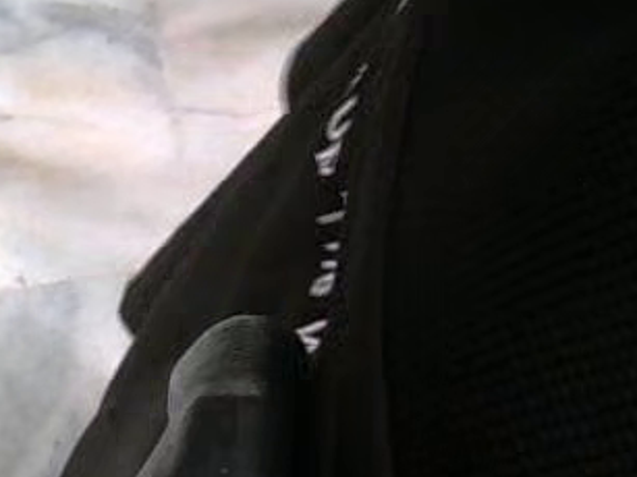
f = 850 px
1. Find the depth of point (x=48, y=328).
31.8 in
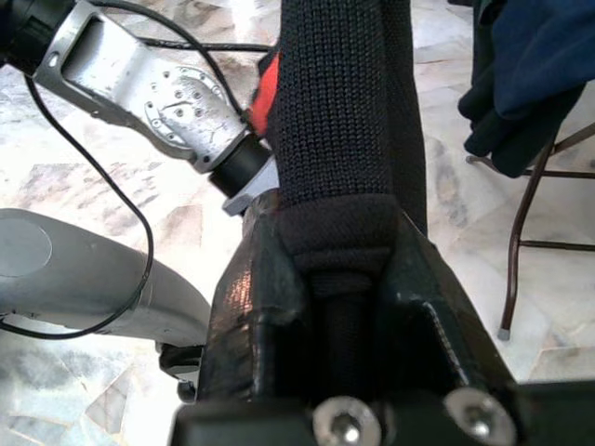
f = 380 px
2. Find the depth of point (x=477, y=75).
21.7 in
